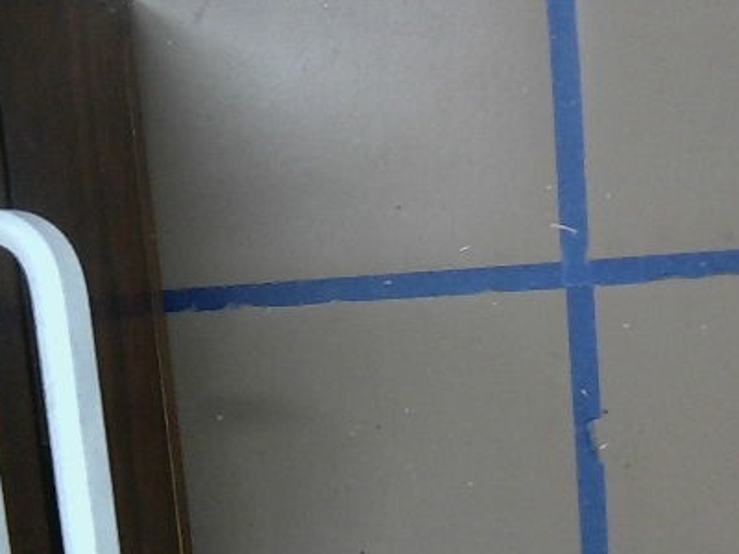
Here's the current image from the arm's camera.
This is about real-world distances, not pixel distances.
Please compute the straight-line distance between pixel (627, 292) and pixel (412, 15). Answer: roughly 5.1 inches
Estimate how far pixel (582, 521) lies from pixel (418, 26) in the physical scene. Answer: roughly 7.8 inches
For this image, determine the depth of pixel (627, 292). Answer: roughly 12.7 inches
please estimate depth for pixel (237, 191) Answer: roughly 13.3 inches
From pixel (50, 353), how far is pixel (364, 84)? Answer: roughly 7.5 inches
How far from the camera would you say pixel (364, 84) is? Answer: roughly 13.0 inches
